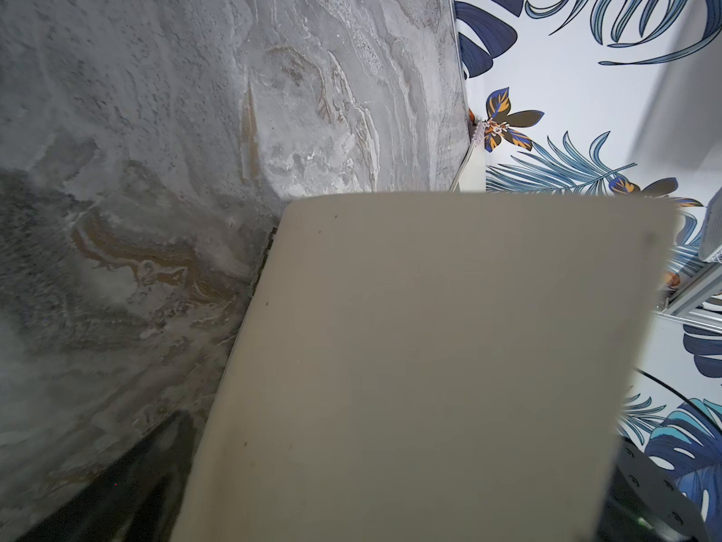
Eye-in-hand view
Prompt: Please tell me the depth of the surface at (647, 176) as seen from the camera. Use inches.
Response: Approximately 19.9 in.

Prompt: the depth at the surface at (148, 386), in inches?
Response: Around 6.0 in.

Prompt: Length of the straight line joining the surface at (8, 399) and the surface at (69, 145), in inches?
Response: About 3.7 in.

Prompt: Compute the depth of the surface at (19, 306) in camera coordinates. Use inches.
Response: Approximately 4.1 in.

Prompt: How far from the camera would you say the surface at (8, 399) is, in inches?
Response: The surface at (8, 399) sits about 4.3 in away.

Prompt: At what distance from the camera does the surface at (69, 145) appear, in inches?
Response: About 4.1 in.

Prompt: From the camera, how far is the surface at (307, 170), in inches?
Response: Maybe 8.3 in.

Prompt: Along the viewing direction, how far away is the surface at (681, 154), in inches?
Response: I'd estimate 17.9 in.

